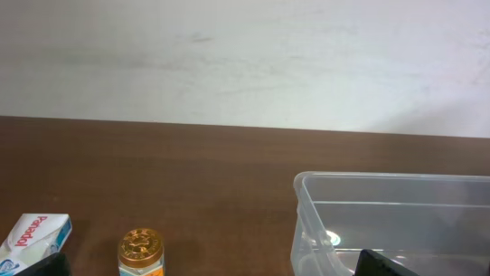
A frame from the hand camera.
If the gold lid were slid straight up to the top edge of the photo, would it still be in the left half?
Yes.
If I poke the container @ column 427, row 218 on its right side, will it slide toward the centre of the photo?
Yes.
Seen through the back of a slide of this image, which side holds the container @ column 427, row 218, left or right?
Left.
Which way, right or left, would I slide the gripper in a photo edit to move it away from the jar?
Right.
